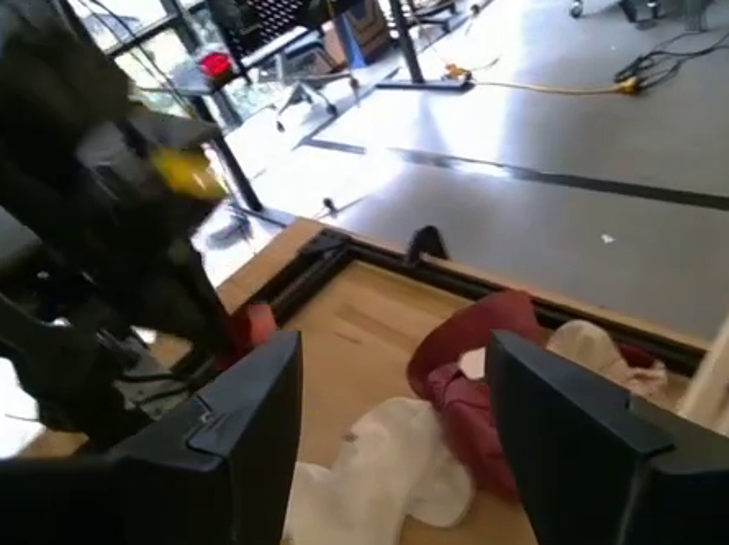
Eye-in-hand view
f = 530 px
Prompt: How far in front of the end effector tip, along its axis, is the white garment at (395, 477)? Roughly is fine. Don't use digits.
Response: Twenty-six centimetres.

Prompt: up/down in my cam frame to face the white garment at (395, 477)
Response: Down.

